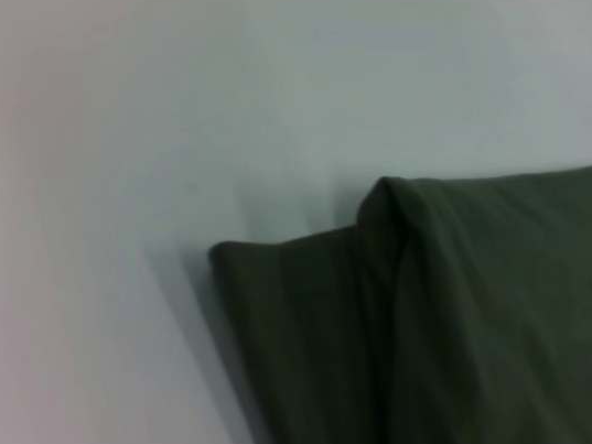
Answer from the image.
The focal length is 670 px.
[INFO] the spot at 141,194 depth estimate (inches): 9
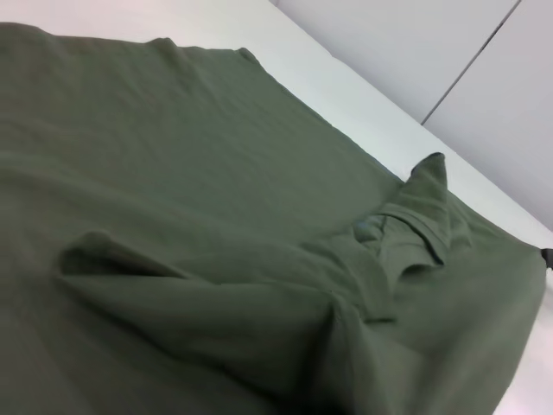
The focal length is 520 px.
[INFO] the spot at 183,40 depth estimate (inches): 24
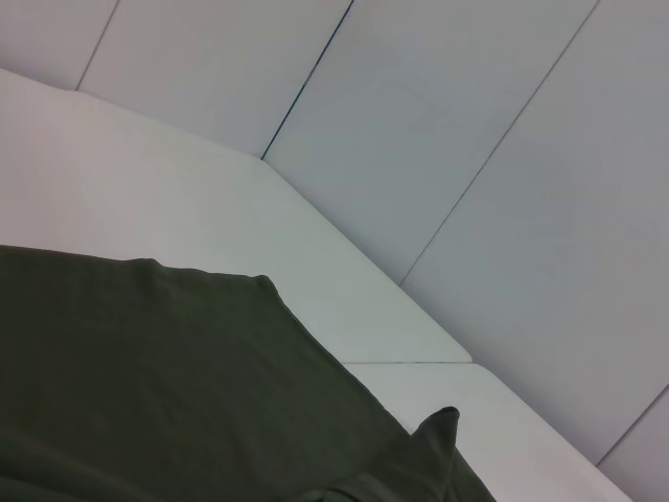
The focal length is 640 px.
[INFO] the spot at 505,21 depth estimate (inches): 39
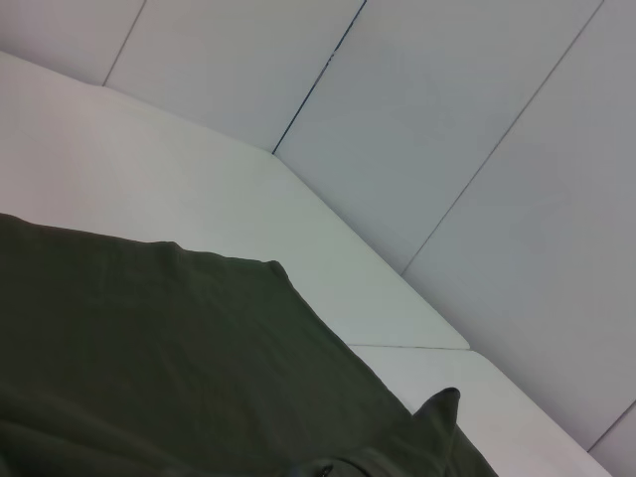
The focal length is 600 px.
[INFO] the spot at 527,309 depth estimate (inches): 36
